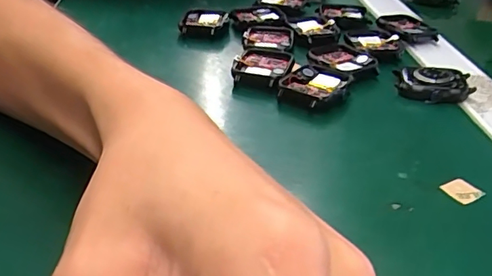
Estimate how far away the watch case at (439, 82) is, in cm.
32.5
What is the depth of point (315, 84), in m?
0.307
